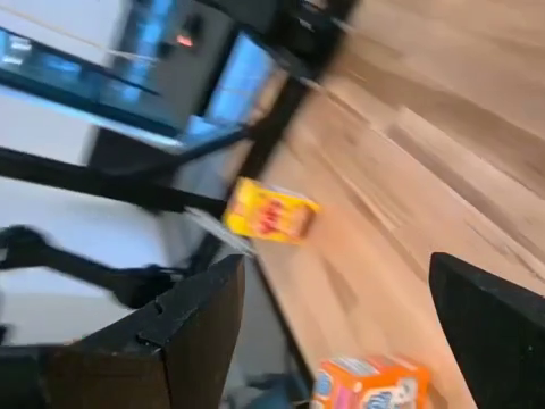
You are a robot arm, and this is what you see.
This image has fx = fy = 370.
Prompt: How far off is the spot at pixel (495, 264) from whoever took this picture?
(A) 34 centimeters (B) 80 centimeters (C) 52 centimeters
Response: A

Prompt: Can you tell how far the spot at pixel (139, 120) is from the camera?
(A) 34 centimeters (B) 162 centimeters (C) 74 centimeters (D) 357 centimeters
Response: D

Prompt: Does the spot at pixel (437, 190) appear closer to the camera than the spot at pixel (35, 131) in this picture?
(A) No (B) Yes
Response: B

Prompt: Which one is less deep in the scene, the spot at pixel (346, 197) or the spot at pixel (246, 290)?
(A) the spot at pixel (346, 197) (B) the spot at pixel (246, 290)
Response: A

Prompt: Compute the norm of the vector from the spot at pixel (246, 290) to the spot at pixel (35, 131).
(A) 154 centimeters (B) 336 centimeters
Response: B

Prompt: How far into the scene is the spot at pixel (414, 56), counting from the camera?
(A) 72 centimeters (B) 31 centimeters (C) 20 centimeters (D) 47 centimeters
Response: D

